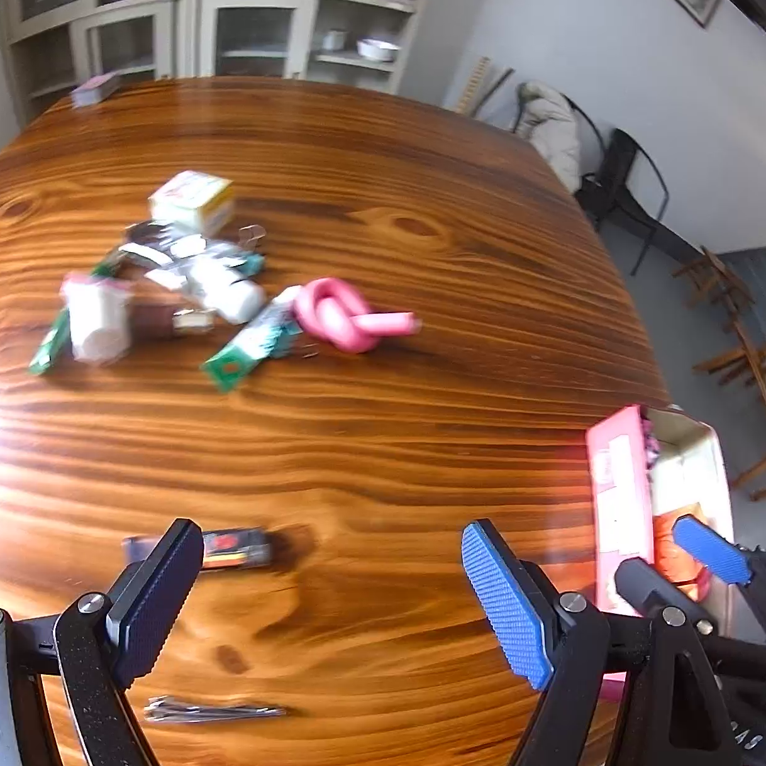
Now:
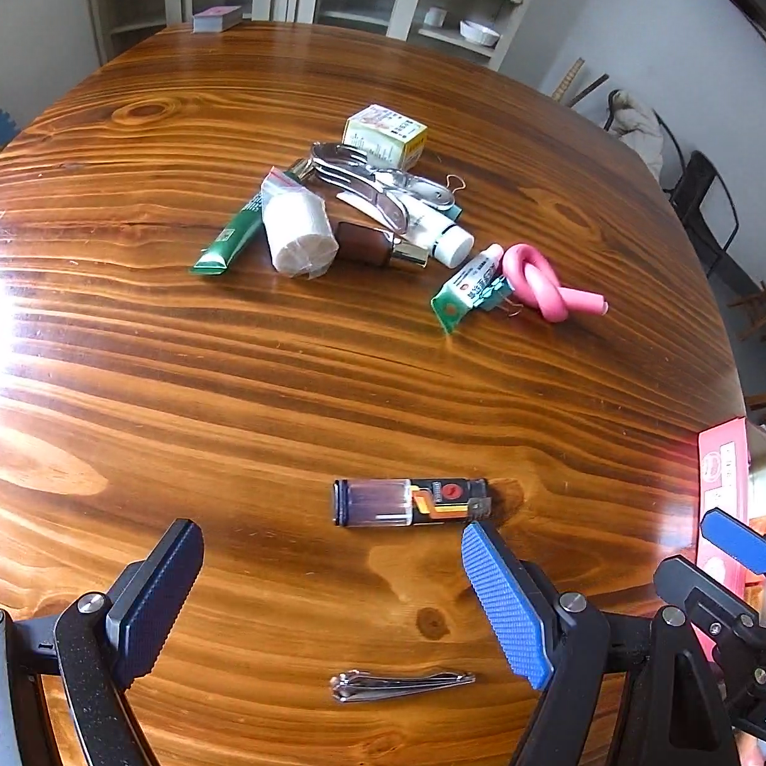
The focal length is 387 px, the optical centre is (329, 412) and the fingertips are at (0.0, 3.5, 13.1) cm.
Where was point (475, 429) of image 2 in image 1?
[260, 479]
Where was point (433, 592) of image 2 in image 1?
[229, 631]
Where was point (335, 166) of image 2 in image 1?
[138, 249]
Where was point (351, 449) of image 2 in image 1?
[144, 510]
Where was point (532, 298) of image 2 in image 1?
[324, 334]
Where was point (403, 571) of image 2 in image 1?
[197, 613]
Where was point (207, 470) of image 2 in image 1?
[45, 534]
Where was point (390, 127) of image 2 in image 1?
[188, 194]
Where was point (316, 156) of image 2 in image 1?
[128, 240]
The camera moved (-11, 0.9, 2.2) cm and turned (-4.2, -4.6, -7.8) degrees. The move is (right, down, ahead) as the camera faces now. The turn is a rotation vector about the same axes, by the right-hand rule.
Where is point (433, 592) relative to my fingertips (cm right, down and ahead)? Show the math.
Same point in image 1: (229, 631)
Lens distortion: too large to triangulate
Depth ≈ 17.9 cm
Right of the camera ≈ 5.3 cm
Down from the camera ≈ 9.2 cm
Offset = (right, down, depth) - fingertips = (5.3, 9.2, 17.9) - (0.0, 3.5, 13.1) = (5.3, 5.7, 4.8) cm
If I closed now, would that point be between the fingertips? no
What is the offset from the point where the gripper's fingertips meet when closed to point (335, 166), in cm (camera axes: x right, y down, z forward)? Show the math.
Same point in image 1: (138, 249)
Lens distortion: too large to triangulate
Depth ≈ 22.9 cm
Right of the camera ≈ 0.4 cm
Down from the camera ≈ -17.0 cm
Offset = (right, down, depth) - fingertips = (0.4, -17.0, 22.9) - (0.0, 3.5, 13.1) = (0.4, -20.5, 9.8) cm
If I closed now, would that point be between the fingertips? no
